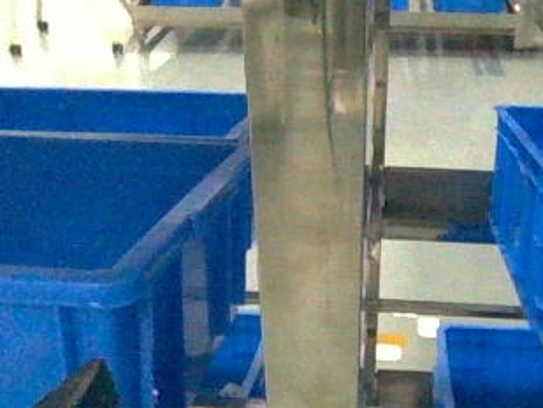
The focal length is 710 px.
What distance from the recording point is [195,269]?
0.531 metres

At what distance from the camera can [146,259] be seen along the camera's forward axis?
1.331 feet

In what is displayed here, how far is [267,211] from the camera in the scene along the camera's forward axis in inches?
9.41

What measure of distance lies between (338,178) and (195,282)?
32.3cm

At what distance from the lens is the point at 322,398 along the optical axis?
272 millimetres

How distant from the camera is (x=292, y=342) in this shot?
0.861 feet

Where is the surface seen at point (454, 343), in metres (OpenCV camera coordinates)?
(0.295, 0.226, 1.120)

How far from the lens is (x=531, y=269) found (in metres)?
0.686

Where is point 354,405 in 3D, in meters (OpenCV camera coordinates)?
(0.032, 0.078, 0.270)

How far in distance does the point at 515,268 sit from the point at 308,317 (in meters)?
0.576

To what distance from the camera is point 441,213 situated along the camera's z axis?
3.395ft

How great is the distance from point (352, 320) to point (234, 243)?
0.415 m

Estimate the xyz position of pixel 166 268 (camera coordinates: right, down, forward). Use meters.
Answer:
(-0.064, 0.040, 0.446)

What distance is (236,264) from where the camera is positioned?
685mm

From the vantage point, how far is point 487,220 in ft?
3.345

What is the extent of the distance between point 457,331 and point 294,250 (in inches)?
37.16

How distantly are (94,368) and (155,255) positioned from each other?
0.316 metres
